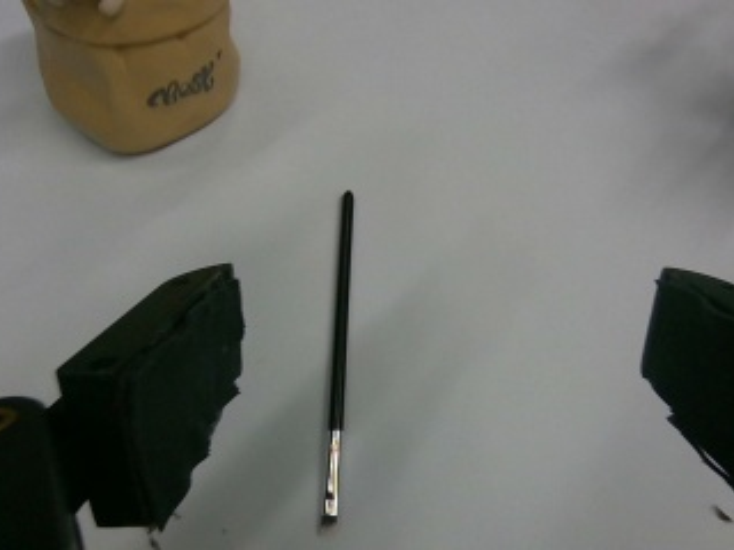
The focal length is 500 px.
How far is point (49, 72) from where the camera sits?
0.213m

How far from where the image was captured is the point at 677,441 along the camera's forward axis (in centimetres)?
22.0

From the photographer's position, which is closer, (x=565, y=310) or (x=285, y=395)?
(x=285, y=395)

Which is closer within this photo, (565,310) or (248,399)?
(248,399)

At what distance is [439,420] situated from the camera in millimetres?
206

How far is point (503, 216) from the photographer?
259 mm

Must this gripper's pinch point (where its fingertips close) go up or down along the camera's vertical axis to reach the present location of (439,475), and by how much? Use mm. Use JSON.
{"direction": "down", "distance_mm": 73}

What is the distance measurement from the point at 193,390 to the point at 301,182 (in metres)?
0.180

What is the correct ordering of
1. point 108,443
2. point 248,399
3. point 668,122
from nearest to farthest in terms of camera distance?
point 108,443
point 248,399
point 668,122

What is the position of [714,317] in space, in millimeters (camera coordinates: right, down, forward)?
(54, 7, 73)

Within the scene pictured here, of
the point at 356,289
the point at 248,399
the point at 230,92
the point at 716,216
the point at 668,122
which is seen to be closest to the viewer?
the point at 248,399

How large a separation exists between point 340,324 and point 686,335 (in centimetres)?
15.2

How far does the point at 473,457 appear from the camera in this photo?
0.202 meters

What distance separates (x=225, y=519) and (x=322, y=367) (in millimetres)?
65

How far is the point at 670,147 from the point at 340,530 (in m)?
0.297

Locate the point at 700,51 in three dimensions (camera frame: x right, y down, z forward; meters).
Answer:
(0.253, -0.170, 0.361)

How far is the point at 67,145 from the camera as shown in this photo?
234mm

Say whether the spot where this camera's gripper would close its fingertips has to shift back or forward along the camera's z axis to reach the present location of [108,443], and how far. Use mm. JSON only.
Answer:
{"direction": "back", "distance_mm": 47}

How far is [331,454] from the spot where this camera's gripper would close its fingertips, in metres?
0.106

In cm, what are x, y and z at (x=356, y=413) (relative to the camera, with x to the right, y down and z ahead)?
(-0.4, 5.6, 20.2)

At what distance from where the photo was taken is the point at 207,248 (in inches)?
8.80

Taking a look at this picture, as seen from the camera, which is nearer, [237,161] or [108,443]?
[108,443]

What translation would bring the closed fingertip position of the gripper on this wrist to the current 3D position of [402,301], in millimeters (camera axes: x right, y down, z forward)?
(0, 5, 115)

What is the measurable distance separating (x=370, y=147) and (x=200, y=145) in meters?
0.085

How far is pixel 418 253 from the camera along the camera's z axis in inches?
9.47

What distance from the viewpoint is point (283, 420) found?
0.644ft

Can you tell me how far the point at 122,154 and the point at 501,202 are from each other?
0.187 metres
